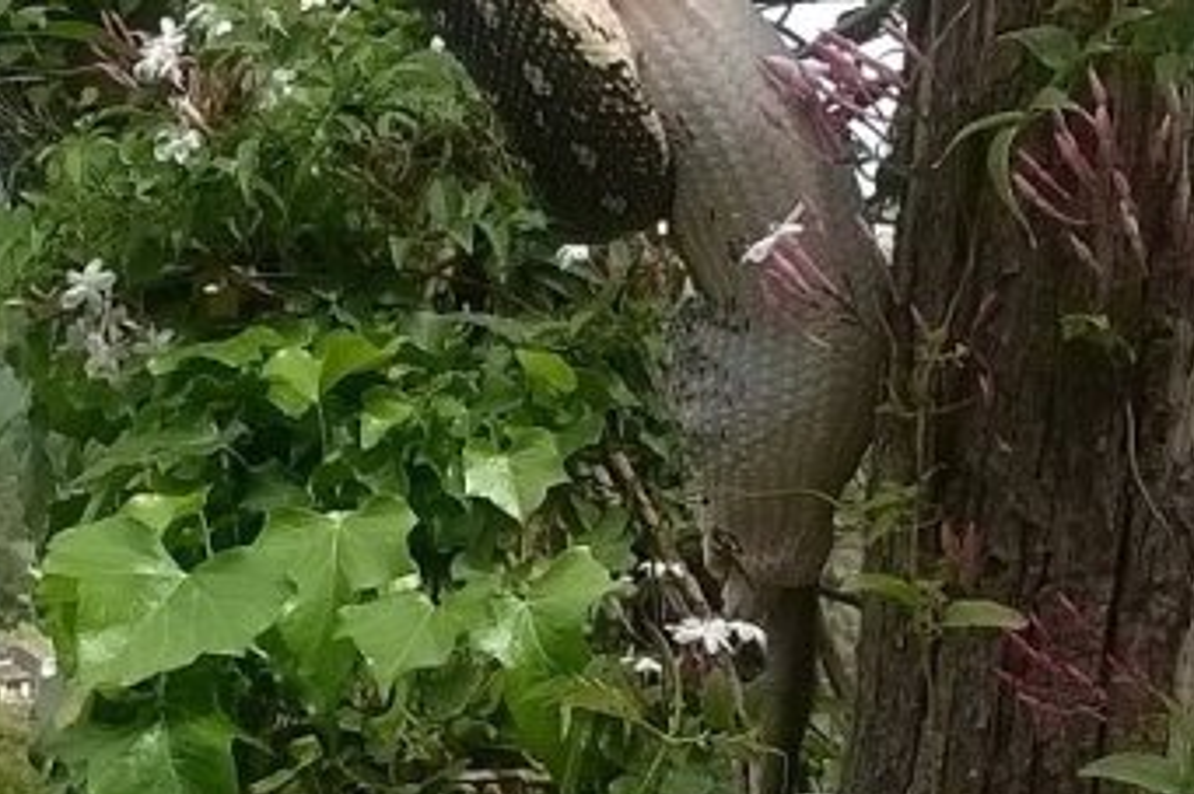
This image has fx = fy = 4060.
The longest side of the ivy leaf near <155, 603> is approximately 0.08 metres.
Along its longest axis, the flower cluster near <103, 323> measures 0.04 metres.
